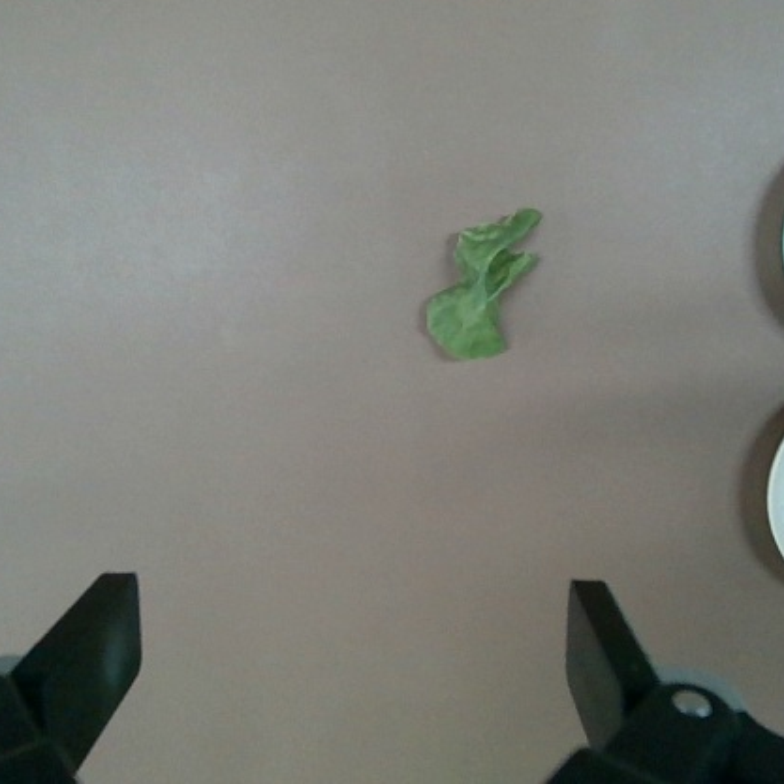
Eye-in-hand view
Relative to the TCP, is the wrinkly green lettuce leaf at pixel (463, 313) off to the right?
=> Yes
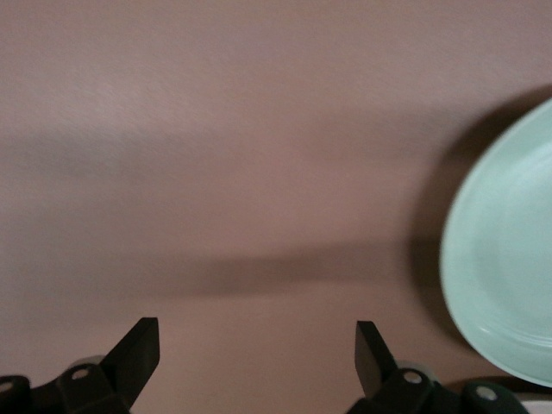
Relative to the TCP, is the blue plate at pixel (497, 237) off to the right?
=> Yes
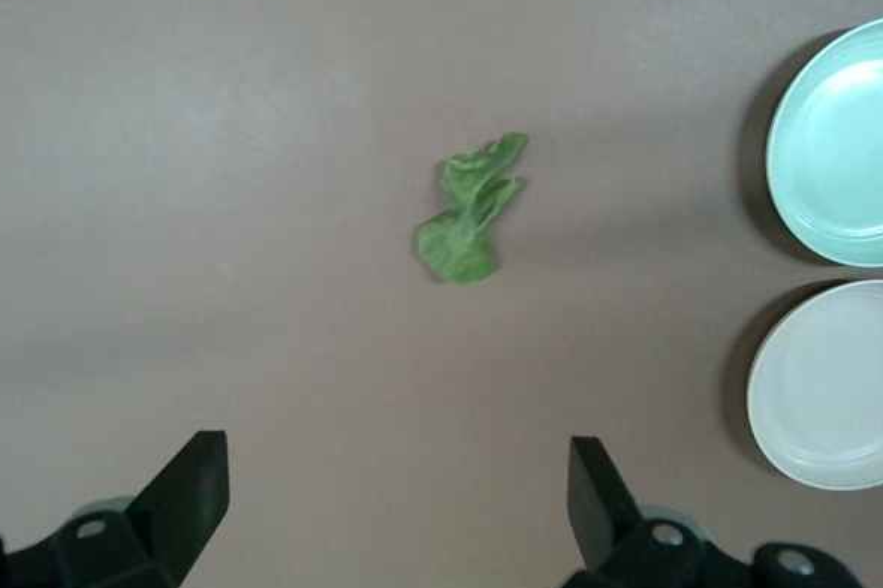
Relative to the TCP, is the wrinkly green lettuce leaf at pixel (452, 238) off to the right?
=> Yes
